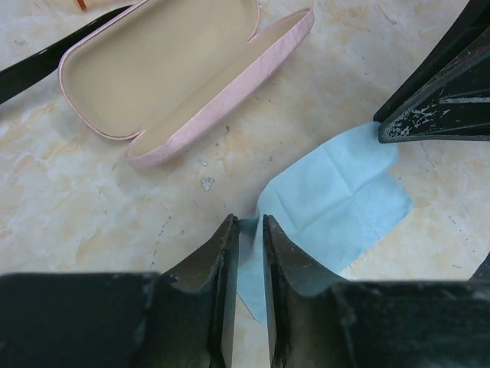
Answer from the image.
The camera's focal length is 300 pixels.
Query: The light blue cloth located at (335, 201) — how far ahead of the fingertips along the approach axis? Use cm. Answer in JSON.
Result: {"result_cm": 3.7}
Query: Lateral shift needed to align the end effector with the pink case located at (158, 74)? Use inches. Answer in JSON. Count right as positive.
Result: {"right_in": -2.6}
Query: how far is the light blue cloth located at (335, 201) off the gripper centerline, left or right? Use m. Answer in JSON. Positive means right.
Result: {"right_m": 0.056}
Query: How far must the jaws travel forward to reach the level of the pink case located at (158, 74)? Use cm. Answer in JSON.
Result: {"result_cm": 11.1}
